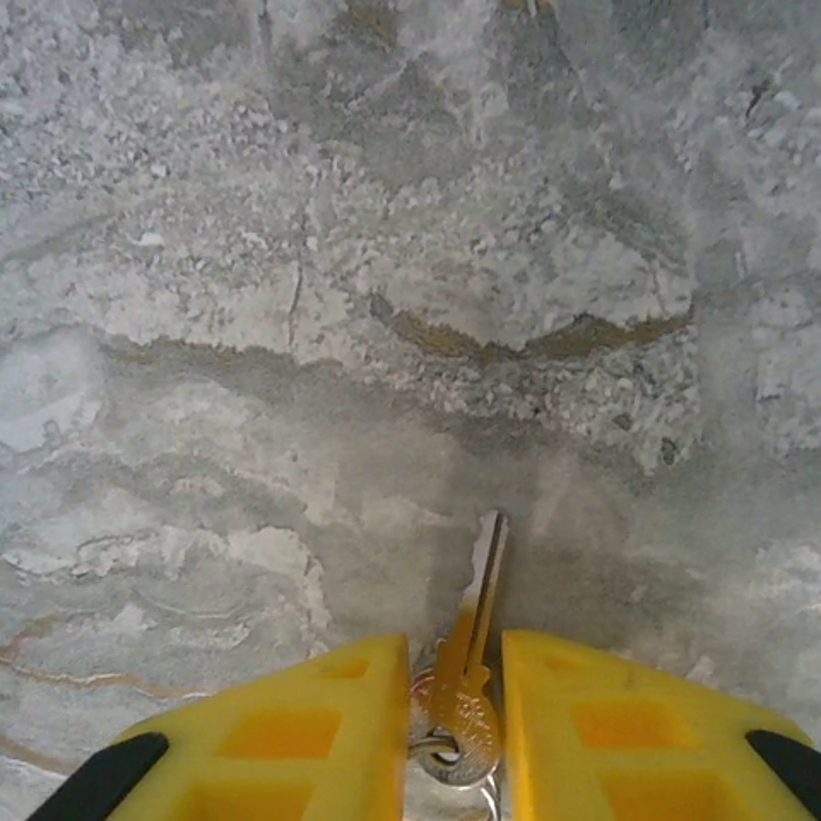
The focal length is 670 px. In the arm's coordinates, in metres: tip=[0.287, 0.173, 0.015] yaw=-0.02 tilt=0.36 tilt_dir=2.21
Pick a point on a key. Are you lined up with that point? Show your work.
Key: pixel (484, 563)
Spot straight below the gripper: (456, 664)
Gap right in the image ≈ 0.004 m
Gap up in the image ≈ 0.014 m
Image right, in the arm's axes = (cos(yaw), sin(yaw)) = (cos(-0.02), sin(-0.02)) = (1.000, -0.020)
Image up, in the arm's axes = (-sin(yaw), cos(yaw)) = (0.020, 1.000)
Move = gap right × image right + gap up × image up = 0.004 × (1.000, -0.020) + 0.014 × (0.020, 1.000) = (0.004, 0.014) m
Target = tip + move = (0.287, 0.173) + (0.004, 0.014) = (0.291, 0.187) m
Distance to move = √(0.004² + 0.014²) = 0.015 m
Lined up (within 0.02 m)? 0.015 < 0.02, so yes
